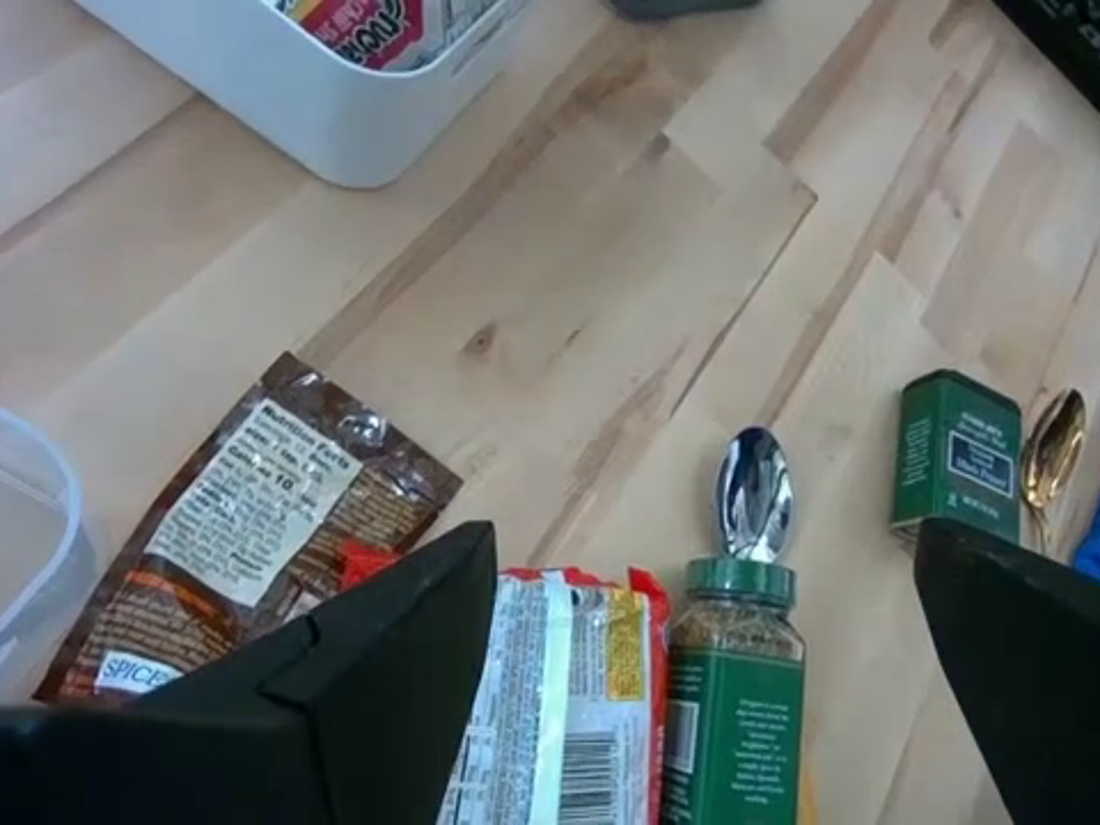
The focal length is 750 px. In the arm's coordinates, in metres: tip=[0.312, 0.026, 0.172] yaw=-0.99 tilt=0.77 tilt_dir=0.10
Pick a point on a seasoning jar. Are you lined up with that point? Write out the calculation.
Seasoning jar: pixel (734, 709)
Spot straight below the gripper: (463, 617)
Offset right in the picture ≈ 0.089 m
Offset up in the picture ≈ -0.031 m
Picture right, in the arm's axes = (cos(yaw), sin(yaw)) = (cos(-0.99), sin(-0.99)) = (0.549, -0.836)
Picture up, in the arm's axes = (-sin(yaw), cos(yaw)) = (0.836, 0.549)
Move = offset right * picture right + offset up * picture up = 0.089 * (0.549, -0.836) + (-0.031) * (0.836, 0.549) = (0.023, -0.091) m
New position = tip + move = (0.312, 0.026) + (0.023, -0.091) = (0.335, -0.065) m
Distance to move = sqrt(0.023^2 + (-0.091)^2) = 0.094 m
Lined up (within 0.02 m)? 0.094 >= 0.02, so no
